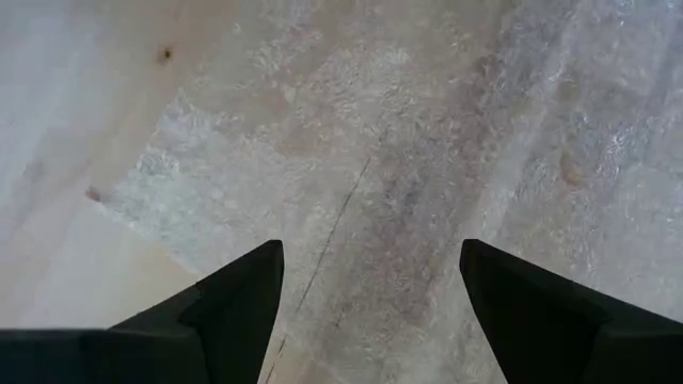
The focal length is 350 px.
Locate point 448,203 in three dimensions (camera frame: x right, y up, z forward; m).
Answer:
(0.057, -0.005, 0.188)

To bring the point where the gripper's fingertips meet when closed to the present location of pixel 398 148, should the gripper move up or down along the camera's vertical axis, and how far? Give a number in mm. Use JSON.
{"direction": "up", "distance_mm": 45}

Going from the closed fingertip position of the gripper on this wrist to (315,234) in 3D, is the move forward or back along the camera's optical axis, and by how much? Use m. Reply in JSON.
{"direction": "forward", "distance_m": 0.082}

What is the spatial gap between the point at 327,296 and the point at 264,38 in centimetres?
15.6

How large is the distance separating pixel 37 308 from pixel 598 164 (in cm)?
32.5

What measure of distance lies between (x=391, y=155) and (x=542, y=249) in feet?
0.310

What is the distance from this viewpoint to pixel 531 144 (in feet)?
0.619

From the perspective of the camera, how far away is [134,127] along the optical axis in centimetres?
20.7

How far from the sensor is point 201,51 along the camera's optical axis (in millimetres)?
210

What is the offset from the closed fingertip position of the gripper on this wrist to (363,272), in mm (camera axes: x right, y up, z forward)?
(0, -23, 78)

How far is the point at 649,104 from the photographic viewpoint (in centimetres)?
18.6

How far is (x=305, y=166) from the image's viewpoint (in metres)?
0.197

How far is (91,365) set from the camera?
0.035m

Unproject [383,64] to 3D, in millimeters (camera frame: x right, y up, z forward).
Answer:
(23, 76, 201)

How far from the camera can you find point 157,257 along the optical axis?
0.196 metres

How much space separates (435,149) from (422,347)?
0.106 meters

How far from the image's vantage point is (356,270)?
0.615ft

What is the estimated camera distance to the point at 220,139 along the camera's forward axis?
20.2 cm

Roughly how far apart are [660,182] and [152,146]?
284 millimetres

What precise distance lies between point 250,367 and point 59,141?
0.703 feet

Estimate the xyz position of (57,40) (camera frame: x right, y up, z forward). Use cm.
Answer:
(-18.4, 9.9, 21.9)

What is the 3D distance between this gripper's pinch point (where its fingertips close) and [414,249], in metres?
0.083
